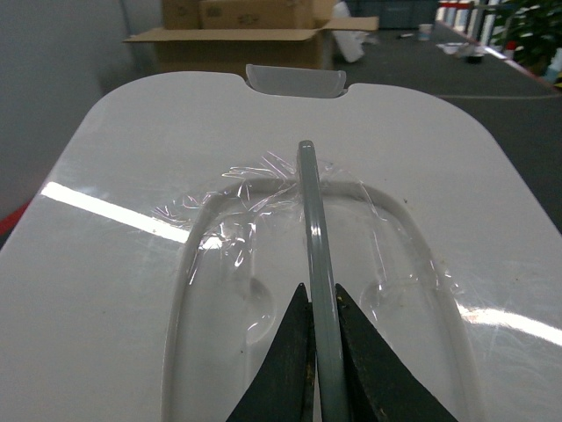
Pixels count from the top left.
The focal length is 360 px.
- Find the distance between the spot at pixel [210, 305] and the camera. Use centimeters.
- Its depth is about 12.3 cm.
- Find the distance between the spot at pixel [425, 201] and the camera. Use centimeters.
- Its depth is about 16.2 cm.
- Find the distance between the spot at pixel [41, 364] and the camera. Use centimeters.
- Its depth is about 10.8 cm.
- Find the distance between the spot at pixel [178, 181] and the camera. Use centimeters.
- Its depth is about 16.0 cm.
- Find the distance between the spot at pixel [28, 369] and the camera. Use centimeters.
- Its depth is about 10.8 cm.
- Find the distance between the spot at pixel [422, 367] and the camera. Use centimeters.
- Its depth is about 11.4 cm.
